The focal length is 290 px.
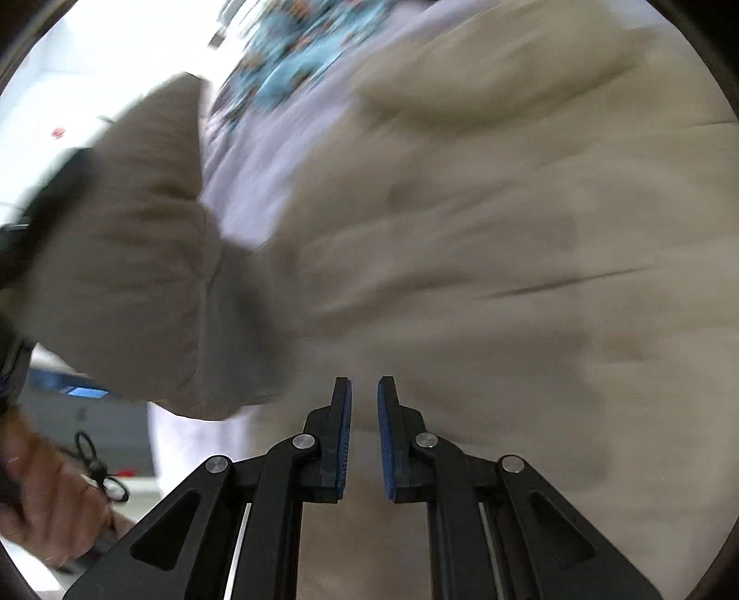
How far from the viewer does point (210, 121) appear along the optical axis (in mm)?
775

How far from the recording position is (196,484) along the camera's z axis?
5.5 cm

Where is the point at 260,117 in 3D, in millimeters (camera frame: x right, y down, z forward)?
(-194, -390, 429)

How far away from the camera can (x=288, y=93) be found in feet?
1.106

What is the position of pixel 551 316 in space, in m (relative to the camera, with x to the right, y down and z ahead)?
(0.069, 0.000, 0.086)

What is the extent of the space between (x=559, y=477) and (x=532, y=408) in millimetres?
33

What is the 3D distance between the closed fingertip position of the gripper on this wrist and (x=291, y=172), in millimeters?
260

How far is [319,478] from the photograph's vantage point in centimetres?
6.5

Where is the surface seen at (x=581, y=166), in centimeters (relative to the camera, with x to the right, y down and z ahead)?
(9.0, -6.1, 7.7)

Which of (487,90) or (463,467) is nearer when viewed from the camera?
(463,467)

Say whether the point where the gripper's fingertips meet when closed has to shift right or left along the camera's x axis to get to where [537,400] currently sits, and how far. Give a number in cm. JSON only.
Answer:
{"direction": "right", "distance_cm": 6.5}

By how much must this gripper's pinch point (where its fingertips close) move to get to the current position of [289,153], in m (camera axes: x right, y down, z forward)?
(-0.086, -0.235, 0.167)

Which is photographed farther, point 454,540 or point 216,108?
point 216,108

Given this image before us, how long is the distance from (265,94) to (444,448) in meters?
0.494

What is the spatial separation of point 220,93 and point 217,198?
728 millimetres

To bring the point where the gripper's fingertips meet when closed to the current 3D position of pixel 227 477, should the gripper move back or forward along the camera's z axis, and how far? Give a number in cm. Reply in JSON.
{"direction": "back", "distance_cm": 7.0}

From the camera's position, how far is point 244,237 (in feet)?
1.135

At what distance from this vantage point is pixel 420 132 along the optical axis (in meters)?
0.137

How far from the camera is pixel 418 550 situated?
11.0cm

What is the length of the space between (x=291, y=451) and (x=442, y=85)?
0.185 metres

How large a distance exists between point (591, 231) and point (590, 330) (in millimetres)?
36

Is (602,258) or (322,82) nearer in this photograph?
(602,258)

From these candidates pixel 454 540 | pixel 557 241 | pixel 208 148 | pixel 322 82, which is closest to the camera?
pixel 454 540

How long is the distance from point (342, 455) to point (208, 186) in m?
0.697

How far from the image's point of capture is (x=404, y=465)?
6.8 centimetres

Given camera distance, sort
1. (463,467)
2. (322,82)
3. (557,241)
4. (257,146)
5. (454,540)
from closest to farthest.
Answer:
(454,540) < (463,467) < (557,241) < (322,82) < (257,146)

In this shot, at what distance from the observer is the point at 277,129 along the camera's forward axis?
324 millimetres
